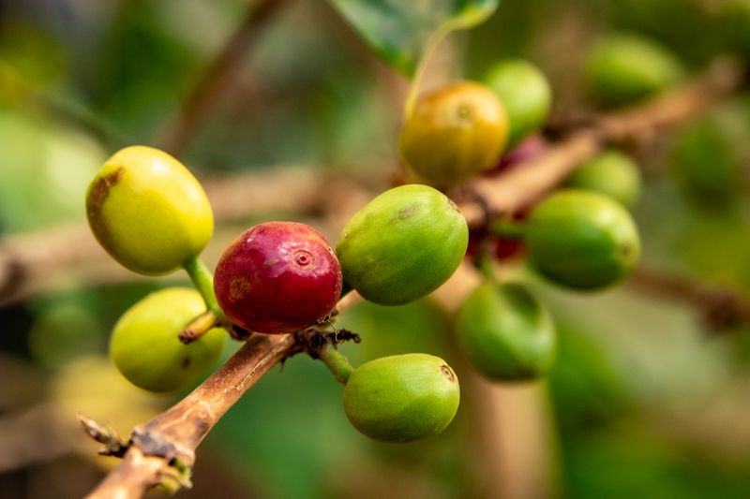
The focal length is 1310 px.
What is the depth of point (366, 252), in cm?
14.3
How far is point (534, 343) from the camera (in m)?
0.175
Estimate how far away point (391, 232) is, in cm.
14.2
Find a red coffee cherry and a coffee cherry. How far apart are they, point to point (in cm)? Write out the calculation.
Red coffee cherry: pixel (277, 278), depth ≈ 13.4 cm
Coffee cherry: pixel (148, 211), depth ≈ 14.7 cm
Offset in the image plane ≈ 1.7 cm
Depth offset = 14.7 - 13.4 = 1.3 cm
Straight-line distance = √(offset in the image plane² + depth offset²) = √(1.7² + 1.3²) = 2.1 cm
